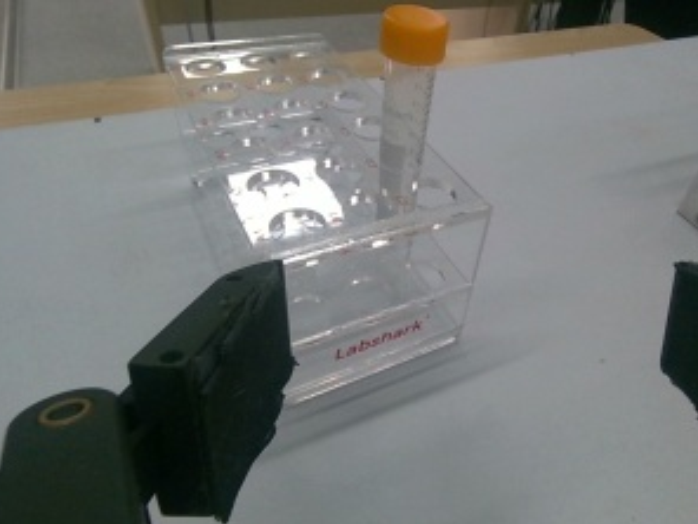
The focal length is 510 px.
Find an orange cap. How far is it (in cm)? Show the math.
Pixel: (416, 27)
Edges: (380, 35), (446, 35)
Size in pixels = 446 - 380 = 66 px
Physical size ≈ 2.0 cm
Depth = focal length × physical size / size in pixels = 510 × 2.0 / 66 = 15.5 cm
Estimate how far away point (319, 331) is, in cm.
18.3
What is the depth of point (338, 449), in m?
0.180
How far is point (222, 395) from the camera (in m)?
0.070
